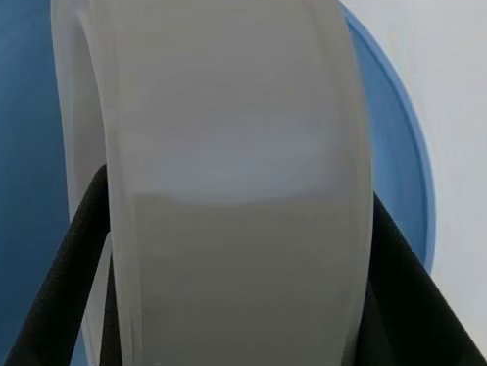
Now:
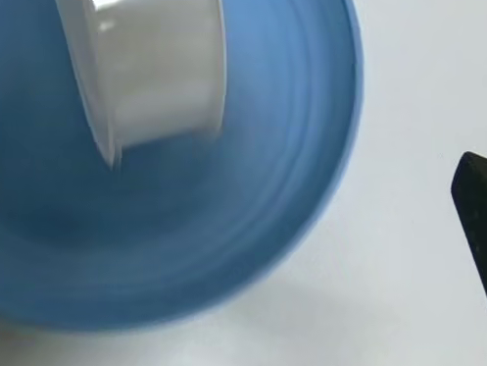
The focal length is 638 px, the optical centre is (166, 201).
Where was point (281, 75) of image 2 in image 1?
hidden
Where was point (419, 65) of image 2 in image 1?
out of view
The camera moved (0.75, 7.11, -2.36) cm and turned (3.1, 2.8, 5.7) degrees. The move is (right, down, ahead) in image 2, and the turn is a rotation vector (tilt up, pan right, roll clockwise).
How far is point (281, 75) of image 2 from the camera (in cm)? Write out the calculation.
In image 1: hidden, so can't triangulate
Depth by eye ≈ 26.9 cm
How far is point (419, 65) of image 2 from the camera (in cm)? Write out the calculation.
In image 1: out of view, so can't triangulate
Depth by eye ≈ 28.5 cm
